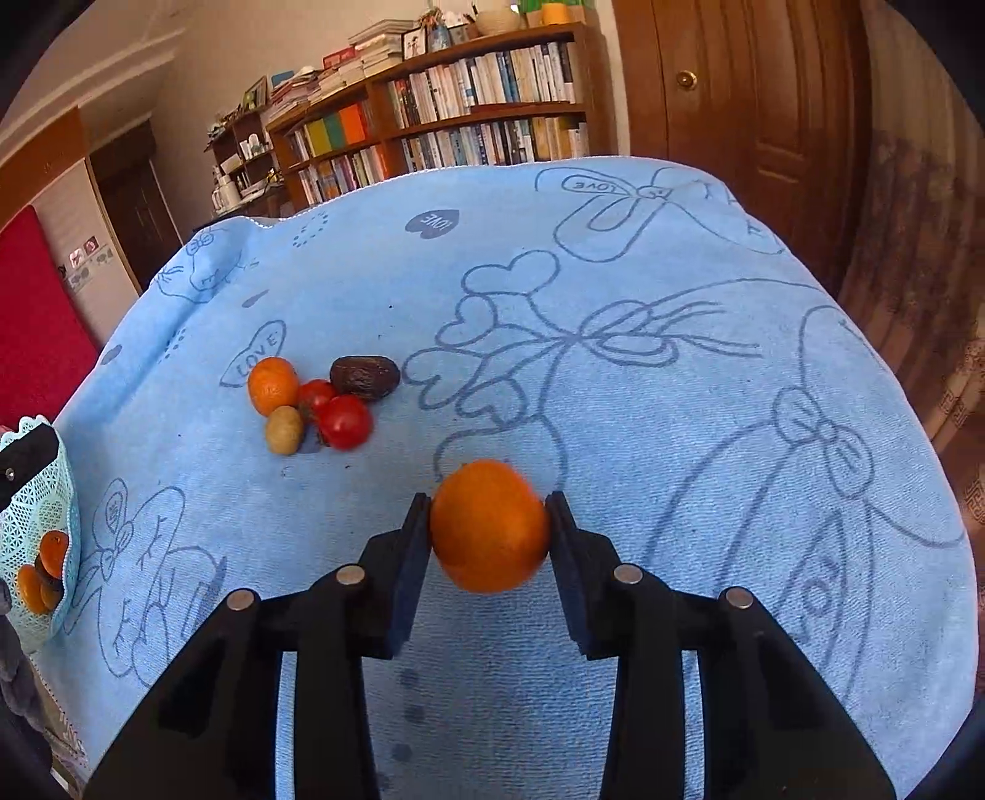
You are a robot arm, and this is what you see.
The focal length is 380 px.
Between the bigger orange at pixel [490, 537] and the tan fruit at pixel [285, 426], the tinier object in reality is the tan fruit.
Moving the tan fruit at pixel [285, 426] over to the blue cloth at pixel [600, 326] requires a horizontal shift in the frame to the right.
Horizontal move in the image needed to bring the bigger orange at pixel [490, 537] to the tan fruit at pixel [285, 426]: left.
Considering only the image's vertical axis, the way the blue cloth at pixel [600, 326] lies from the bigger orange at pixel [490, 537] is up.
Compared with the blue cloth at pixel [600, 326], the bigger orange at pixel [490, 537] is, in distance from the camera, closer.
versus the tan fruit at pixel [285, 426], the bigger orange at pixel [490, 537] in camera depth: closer
